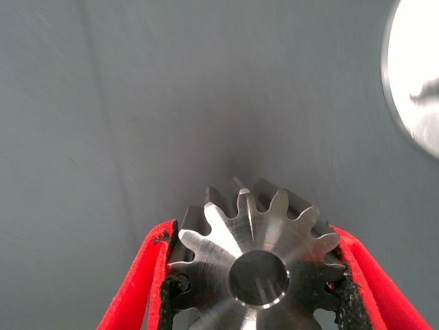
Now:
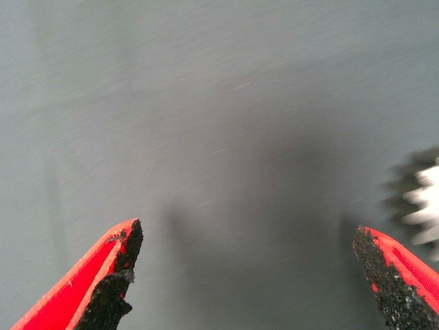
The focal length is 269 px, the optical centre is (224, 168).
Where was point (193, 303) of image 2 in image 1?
[224, 38]
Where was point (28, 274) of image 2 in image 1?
[41, 22]
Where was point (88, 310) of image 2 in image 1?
on the gripper
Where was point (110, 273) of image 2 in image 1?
on the gripper
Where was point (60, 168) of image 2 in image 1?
out of view
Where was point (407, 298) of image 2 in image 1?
on the gripper
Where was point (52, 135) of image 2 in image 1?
out of view
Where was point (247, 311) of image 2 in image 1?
[275, 41]
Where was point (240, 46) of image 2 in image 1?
out of view
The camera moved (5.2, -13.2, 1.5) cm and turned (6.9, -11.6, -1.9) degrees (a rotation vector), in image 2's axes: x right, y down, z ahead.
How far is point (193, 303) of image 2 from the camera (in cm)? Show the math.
In image 1: (224, 38)
Lens distortion: small
Corrected for the turn = (224, 38) rotated by (-6.9, 11.6, 1.9) degrees = (282, 75)
Disparity in y = 75 − 303 = -228 px
Pixels from centre = 75 − 168 = -93 px
Depth = (focal length × move down − pixels from centre × move ahead) ÷ disparity = (269 × (-13.2) − (-93) × 1.5) ÷ (-228) = (-3550.8 − (-139.5)) ÷ (-228) = -3411.3 ÷ (-228) = 15.0 cm
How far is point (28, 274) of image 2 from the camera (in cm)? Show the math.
In image 1: (41, 22)
Lens distortion: small
Corrected for the turn = (41, 22) rotated by (-6.9, 11.6, 1.9) degrees = (122, 69)
Disparity in y = 69 − 274 = -205 px
Pixels from centre = 69 − 168 = -99 px
Depth = (focal length × move down − pixels from centre × move ahead) ÷ disparity = (269 × (-13.2) − (-99) × 1.5) ÷ (-205) = (-3550.8 − (-148.5)) ÷ (-205) = -3402.3 ÷ (-205) = 16.6 cm
